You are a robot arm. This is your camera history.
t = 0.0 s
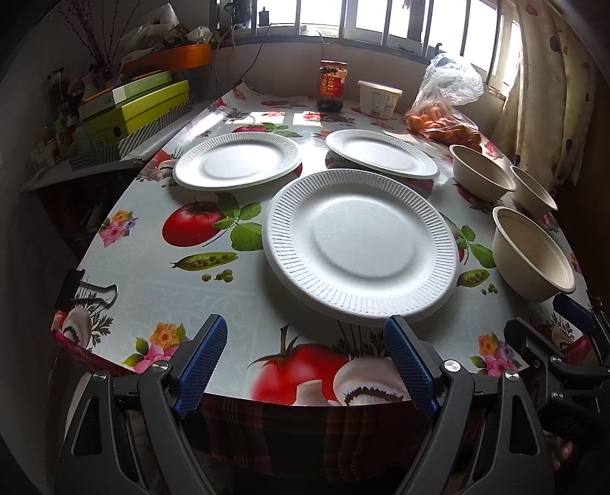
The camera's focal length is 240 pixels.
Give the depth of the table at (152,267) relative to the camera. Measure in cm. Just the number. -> 17.6
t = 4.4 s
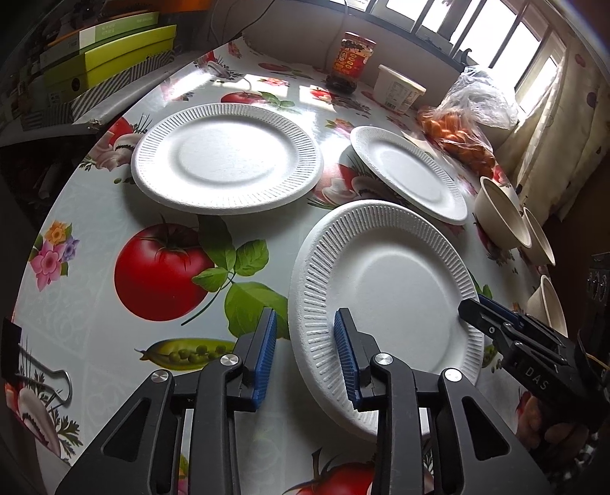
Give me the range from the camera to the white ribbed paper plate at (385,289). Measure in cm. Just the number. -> 15.5
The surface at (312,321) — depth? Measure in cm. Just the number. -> 11.9
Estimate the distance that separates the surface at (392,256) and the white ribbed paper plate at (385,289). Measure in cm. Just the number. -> 3.0
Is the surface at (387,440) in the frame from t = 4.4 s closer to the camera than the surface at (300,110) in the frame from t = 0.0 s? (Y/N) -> Y
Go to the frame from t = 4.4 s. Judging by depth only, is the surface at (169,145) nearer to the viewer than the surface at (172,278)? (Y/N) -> N
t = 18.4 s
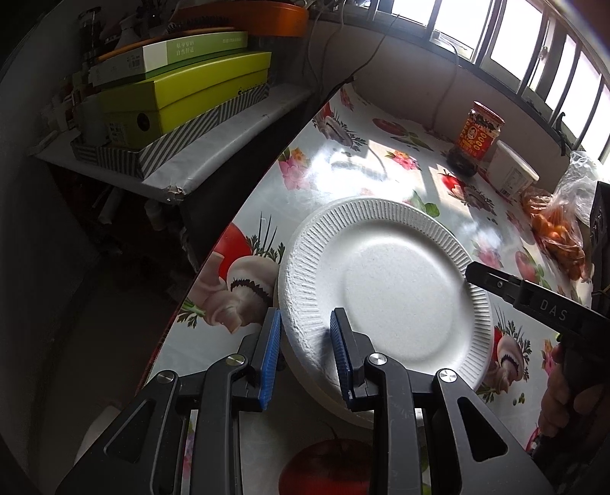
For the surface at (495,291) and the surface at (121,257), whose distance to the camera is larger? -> surface at (121,257)
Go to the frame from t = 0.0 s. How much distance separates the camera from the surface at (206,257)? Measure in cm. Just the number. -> 18.7
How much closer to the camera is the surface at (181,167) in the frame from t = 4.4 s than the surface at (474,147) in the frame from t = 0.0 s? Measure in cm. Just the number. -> 24.0
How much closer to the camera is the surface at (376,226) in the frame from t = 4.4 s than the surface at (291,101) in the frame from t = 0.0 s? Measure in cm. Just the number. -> 39.8
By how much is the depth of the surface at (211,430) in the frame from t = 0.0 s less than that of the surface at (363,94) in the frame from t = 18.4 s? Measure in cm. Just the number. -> 34.3
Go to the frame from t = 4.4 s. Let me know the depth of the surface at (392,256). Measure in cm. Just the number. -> 17.0
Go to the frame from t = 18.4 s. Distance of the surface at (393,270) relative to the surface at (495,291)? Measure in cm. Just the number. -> 8.8
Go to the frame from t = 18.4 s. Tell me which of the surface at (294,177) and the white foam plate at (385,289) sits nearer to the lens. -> white foam plate at (385,289)
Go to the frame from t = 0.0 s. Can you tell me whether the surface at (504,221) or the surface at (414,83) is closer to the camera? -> surface at (504,221)
